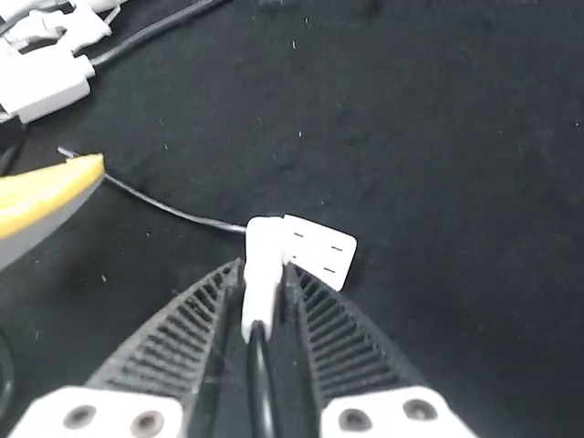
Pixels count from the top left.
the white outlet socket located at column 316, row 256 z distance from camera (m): 0.212
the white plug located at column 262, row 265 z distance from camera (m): 0.122
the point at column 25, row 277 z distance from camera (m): 0.237
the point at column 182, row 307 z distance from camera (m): 0.100
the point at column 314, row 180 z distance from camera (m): 0.242
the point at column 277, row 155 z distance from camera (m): 0.247
